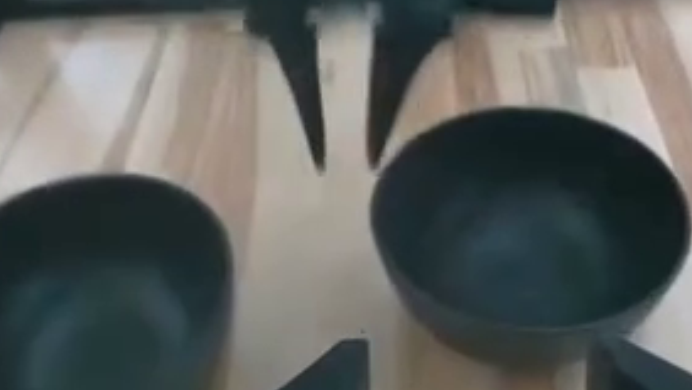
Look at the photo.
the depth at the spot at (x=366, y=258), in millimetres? It's roughly 457 millimetres from the lens.
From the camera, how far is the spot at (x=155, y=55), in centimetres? About 62.9 centimetres.
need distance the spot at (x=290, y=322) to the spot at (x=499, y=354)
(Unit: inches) Approximately 5.0 inches.
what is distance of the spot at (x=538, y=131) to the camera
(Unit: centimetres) It's 42.2 centimetres away.
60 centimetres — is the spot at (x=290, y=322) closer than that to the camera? yep
